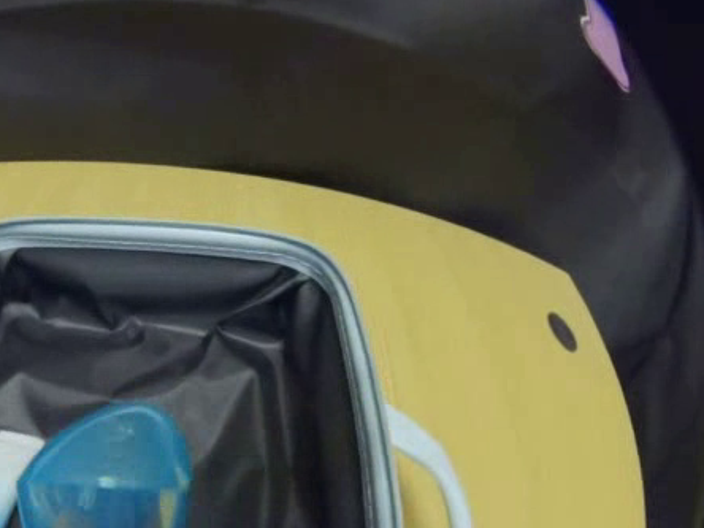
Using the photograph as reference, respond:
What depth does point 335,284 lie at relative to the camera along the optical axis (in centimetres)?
30.4

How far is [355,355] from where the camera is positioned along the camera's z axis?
0.27 m

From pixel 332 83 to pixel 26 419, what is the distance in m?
0.48

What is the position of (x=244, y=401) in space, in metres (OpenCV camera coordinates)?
(-0.063, 0.093, 0.296)

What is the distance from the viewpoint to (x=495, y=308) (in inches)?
20.04

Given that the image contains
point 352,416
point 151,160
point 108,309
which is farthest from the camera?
point 151,160

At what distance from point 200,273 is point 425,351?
200 mm

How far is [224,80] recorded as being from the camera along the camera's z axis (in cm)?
53.7

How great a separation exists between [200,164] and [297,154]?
0.11 metres

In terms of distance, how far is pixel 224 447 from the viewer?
0.27m

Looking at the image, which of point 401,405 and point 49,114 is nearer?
point 401,405

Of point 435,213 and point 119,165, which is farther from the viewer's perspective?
point 435,213

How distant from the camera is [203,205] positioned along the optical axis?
0.50m

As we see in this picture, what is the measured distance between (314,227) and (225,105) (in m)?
0.19

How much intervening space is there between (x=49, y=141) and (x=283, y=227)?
29.9 cm

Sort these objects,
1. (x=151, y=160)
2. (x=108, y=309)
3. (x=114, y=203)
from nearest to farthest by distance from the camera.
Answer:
1. (x=108, y=309)
2. (x=114, y=203)
3. (x=151, y=160)

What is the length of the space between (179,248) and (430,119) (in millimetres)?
398

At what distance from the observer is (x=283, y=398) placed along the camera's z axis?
301 mm

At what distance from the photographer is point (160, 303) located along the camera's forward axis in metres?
0.32

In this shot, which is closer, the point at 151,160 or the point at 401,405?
the point at 401,405

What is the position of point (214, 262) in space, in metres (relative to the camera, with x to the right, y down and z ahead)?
(-0.083, -0.001, 0.312)

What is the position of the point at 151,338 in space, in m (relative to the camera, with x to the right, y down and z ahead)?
(-0.127, 0.053, 0.311)

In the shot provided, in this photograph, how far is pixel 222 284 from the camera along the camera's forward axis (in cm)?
32.0
